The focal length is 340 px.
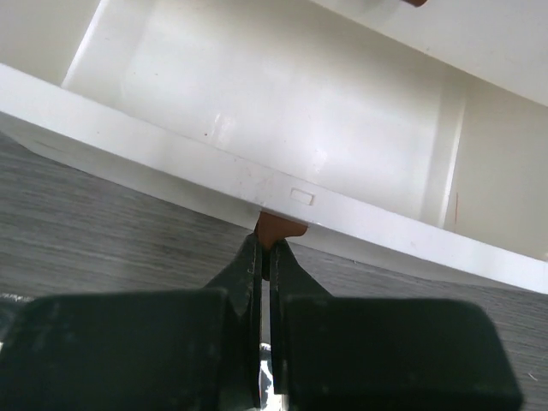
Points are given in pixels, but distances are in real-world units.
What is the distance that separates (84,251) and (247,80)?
126 millimetres

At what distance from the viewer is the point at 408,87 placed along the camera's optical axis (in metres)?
0.218

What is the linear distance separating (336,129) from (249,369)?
0.544ft

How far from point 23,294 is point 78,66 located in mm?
116

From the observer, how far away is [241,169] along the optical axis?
0.101 m

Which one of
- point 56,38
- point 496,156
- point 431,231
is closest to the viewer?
point 431,231

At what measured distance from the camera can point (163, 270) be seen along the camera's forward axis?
17.3 cm

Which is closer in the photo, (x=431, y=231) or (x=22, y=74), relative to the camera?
(x=22, y=74)

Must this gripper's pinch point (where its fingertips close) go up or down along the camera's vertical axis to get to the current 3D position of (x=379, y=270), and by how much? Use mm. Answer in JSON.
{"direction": "down", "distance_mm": 22}

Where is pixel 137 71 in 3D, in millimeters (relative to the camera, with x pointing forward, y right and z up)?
(178, -74, 72)

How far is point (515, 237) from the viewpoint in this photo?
16.2 centimetres

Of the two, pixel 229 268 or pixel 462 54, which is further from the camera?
pixel 462 54

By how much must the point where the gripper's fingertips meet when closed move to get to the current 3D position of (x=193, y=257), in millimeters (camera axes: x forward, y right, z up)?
(29, -40, -10)

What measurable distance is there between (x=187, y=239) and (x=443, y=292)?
16.4 centimetres

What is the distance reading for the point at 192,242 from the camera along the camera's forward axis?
17.9cm

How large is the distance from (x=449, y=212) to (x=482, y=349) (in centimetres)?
19.8

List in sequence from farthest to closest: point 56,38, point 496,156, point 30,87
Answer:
point 496,156 > point 56,38 > point 30,87

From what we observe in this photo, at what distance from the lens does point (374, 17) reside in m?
0.124

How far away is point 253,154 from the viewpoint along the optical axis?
0.192m

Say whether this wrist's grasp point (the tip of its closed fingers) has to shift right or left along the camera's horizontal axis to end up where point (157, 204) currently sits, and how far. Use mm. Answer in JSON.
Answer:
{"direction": "left", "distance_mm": 59}

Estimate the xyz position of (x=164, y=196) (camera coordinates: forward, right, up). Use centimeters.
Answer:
(16.7, -5.5, 0.4)

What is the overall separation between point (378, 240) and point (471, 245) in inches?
1.42

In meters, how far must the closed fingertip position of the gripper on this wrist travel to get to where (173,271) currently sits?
0.059

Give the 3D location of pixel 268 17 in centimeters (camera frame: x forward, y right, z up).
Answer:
(19.7, -0.4, 11.1)

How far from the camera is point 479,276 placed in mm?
119

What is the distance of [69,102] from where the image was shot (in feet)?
0.305
